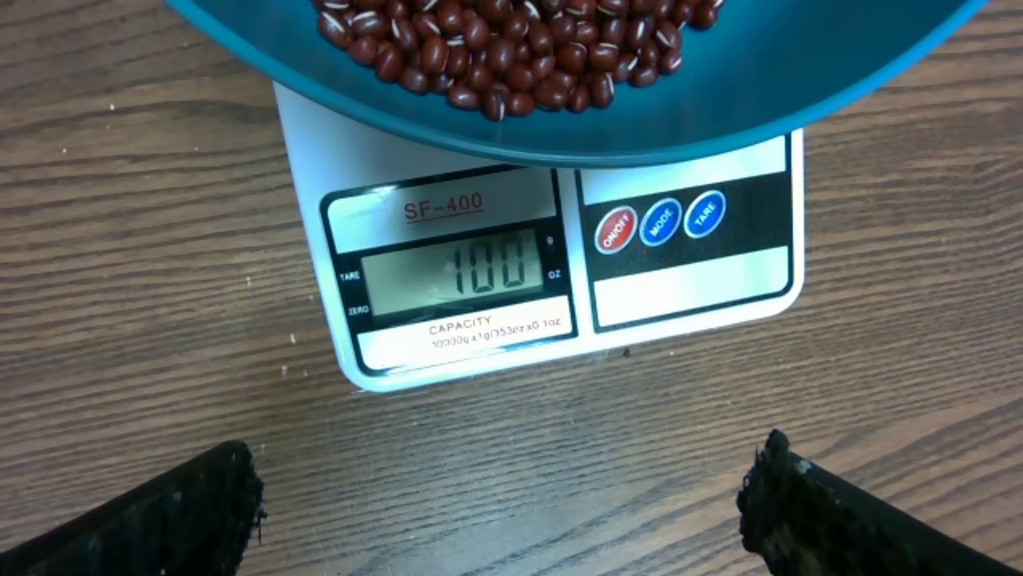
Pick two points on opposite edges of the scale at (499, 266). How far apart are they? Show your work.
True span ≈ 15.5 cm
Edge pixels: (307, 236), (800, 280)
Span in pixels = √((800 - 307)² + (280 - 236)²) = 495 px
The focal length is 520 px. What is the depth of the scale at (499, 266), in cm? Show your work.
Depth = focal length · true span / span in pixels = 520 · 15.5 / 495 = 16.3 cm
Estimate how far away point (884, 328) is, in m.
0.192
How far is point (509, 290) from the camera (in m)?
0.159
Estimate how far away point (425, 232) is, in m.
0.151
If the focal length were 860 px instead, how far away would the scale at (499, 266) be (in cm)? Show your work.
Depth = focal length · true span / span in pixels = 860 · 15.5 / 495 = 26.9 cm
